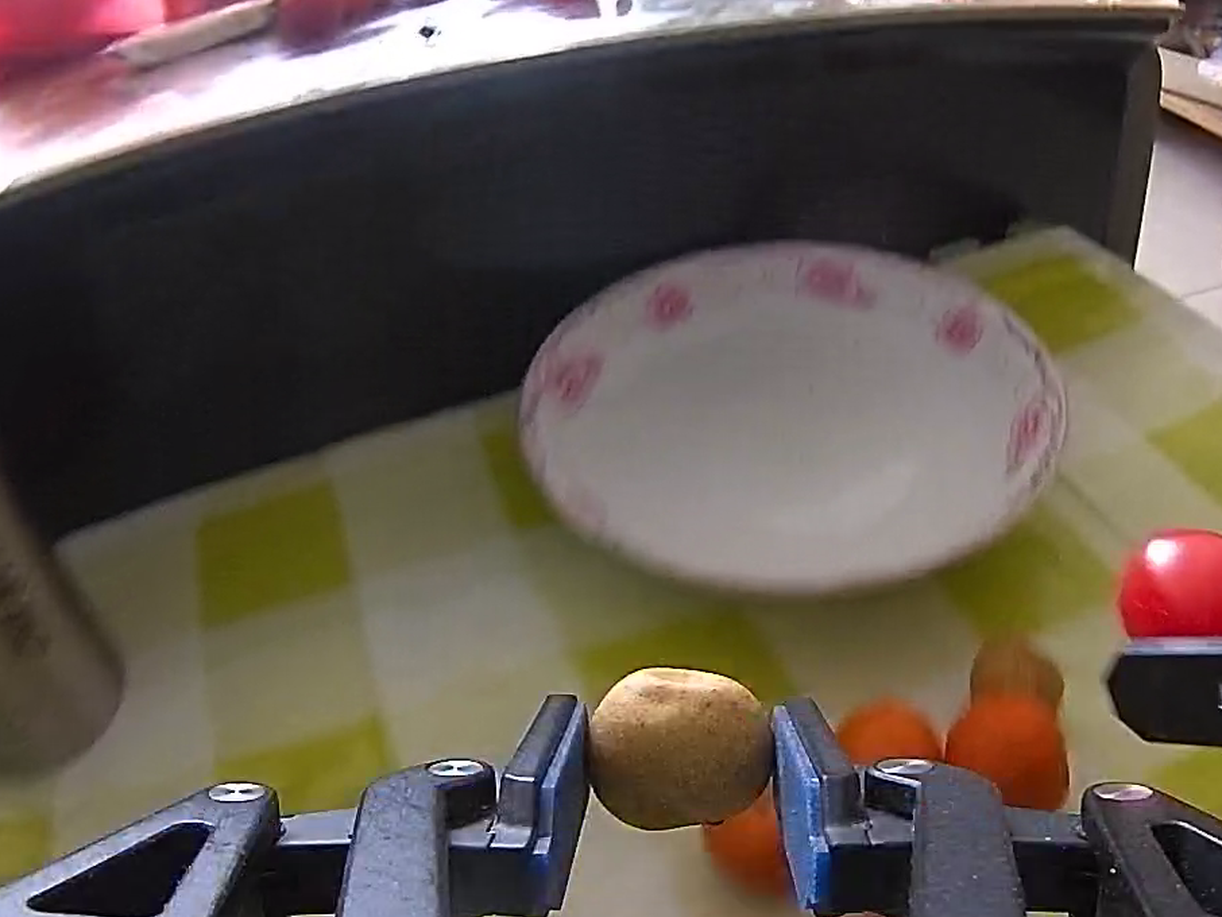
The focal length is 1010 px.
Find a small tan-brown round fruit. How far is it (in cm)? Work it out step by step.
Pixel: (680, 747)
Endpoints: (679, 669), (679, 828)
Span in pixels = 828 - 669 = 159 px
Physical span ≈ 2.3 cm
Depth = focal length · physical span / span in pixels = 1010 · 2.3 / 159 = 14.6 cm
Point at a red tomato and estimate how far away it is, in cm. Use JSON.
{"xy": [1206, 585], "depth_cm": 15.9}
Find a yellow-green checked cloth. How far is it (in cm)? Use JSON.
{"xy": [259, 579], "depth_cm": 32.6}
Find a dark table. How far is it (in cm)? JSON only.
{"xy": [556, 161], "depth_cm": 34.5}
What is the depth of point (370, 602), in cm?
31.7
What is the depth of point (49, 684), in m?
0.26
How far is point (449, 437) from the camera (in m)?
0.38
